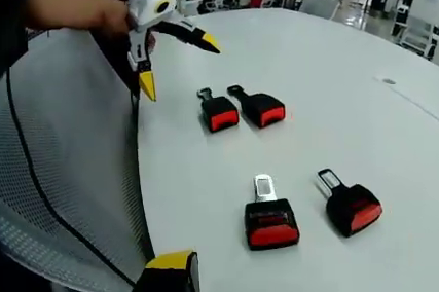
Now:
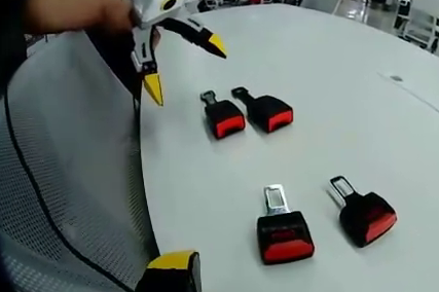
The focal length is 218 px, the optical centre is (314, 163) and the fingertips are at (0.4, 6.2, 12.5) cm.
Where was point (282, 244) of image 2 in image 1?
[268, 229]
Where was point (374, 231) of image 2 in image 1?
[359, 221]
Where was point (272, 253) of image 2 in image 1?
[259, 238]
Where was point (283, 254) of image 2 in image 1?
[269, 239]
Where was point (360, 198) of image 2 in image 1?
[346, 190]
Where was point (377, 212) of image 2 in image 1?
[362, 203]
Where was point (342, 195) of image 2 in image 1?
[329, 187]
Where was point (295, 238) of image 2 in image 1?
[281, 223]
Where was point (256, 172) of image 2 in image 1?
[248, 163]
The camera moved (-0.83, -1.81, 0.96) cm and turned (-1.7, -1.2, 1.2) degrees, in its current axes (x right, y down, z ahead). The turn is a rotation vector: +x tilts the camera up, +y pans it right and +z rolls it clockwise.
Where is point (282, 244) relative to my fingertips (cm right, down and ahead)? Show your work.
Match in image 1: (268, 229)
Lens distortion: too large to triangulate
Estimated depth ≈ 19.5 cm
Right of the camera ≈ -3.0 cm
Down from the camera ≈ 7.6 cm
From the fingertips = (right, down, depth) − fingertips = (-3.0, 7.6, 19.5) − (0.4, 6.2, 12.5) = (-3.4, 1.4, 7.0) cm
Between the fingers? no
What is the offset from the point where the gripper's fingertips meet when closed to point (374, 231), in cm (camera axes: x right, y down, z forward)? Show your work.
Match in image 1: (359, 221)
Lens distortion: too large to triangulate
Estimated depth ≈ 22.0 cm
Right of the camera ≈ 6.5 cm
Down from the camera ≈ 7.3 cm
From the fingertips = (right, down, depth) − fingertips = (6.5, 7.3, 22.0) − (0.4, 6.2, 12.5) = (6.1, 1.1, 9.5) cm
Between the fingers? no
